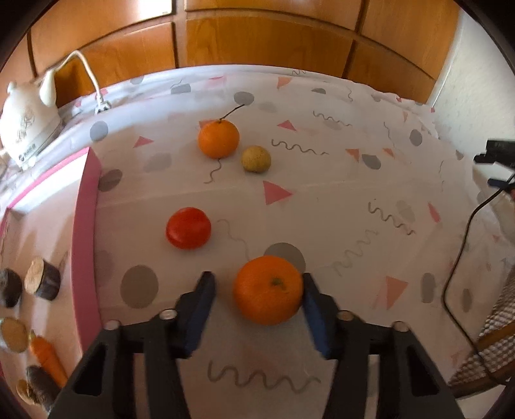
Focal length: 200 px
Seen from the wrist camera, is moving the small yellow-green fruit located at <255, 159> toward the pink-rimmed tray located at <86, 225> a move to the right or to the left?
Left
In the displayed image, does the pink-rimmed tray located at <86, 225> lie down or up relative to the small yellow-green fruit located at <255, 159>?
Down
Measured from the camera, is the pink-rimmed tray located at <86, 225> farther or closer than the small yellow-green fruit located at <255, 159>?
Closer
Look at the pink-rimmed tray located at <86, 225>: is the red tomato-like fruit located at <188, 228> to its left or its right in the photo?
Right
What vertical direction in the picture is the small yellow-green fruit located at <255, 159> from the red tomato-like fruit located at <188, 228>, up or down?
Up
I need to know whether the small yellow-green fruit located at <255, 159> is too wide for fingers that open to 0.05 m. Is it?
No
